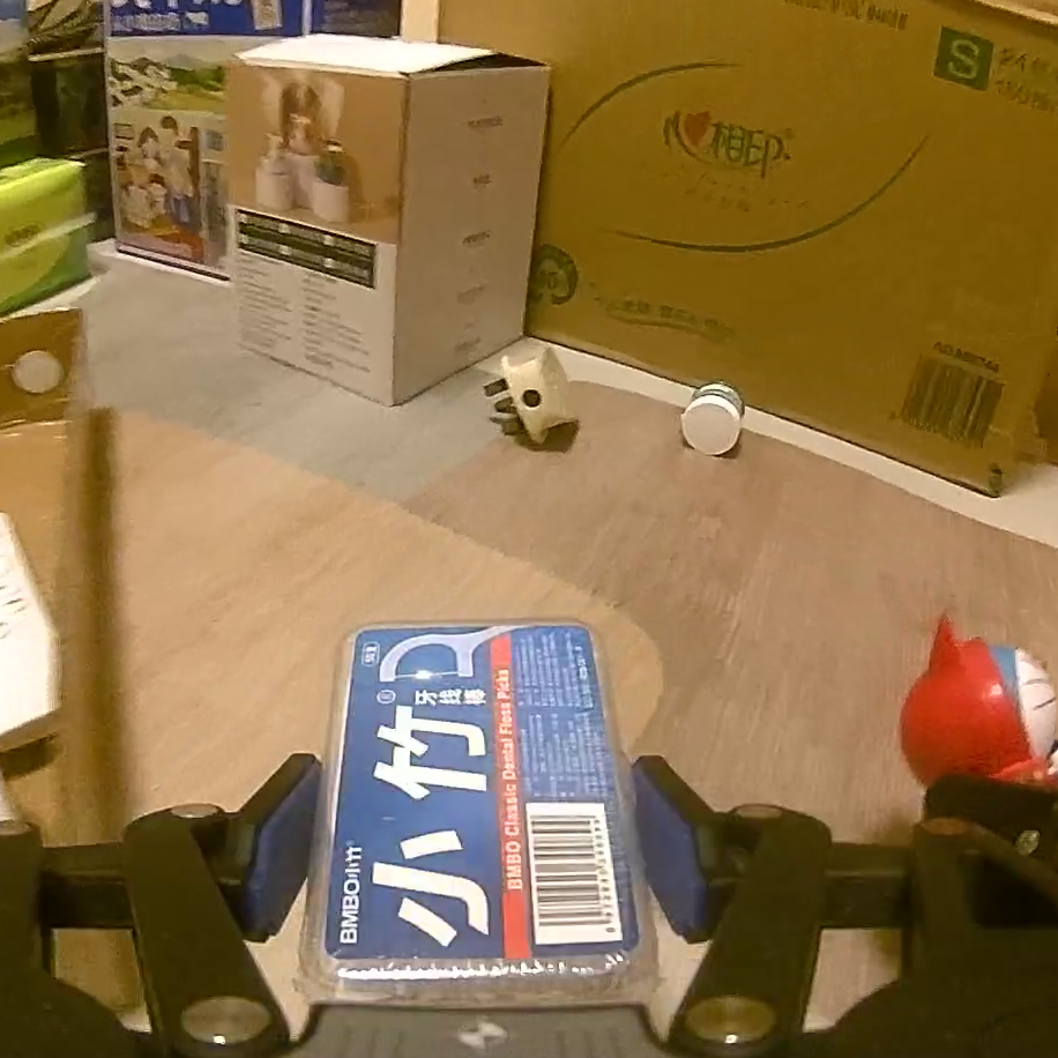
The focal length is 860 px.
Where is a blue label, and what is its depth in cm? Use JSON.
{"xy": [479, 819], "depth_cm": 12.9}
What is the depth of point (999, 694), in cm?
18.4
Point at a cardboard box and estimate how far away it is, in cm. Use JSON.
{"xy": [384, 168], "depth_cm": 37.9}
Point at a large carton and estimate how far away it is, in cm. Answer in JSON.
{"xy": [820, 183], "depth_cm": 40.0}
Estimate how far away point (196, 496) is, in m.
0.38
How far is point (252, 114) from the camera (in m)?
0.41
